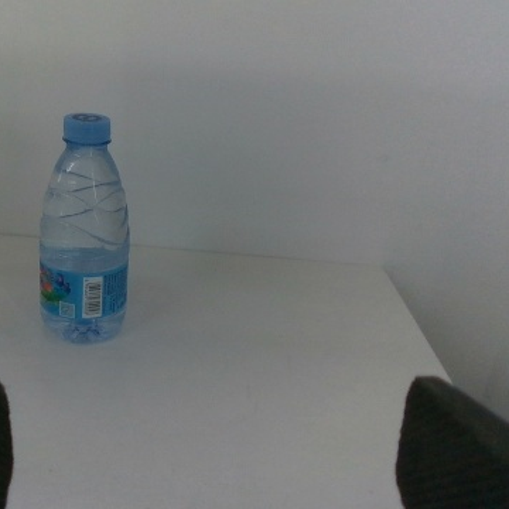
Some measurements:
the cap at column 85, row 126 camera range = 423 mm.
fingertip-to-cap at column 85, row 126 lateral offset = Left: 66 mm.
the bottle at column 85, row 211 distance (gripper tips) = 333 mm.
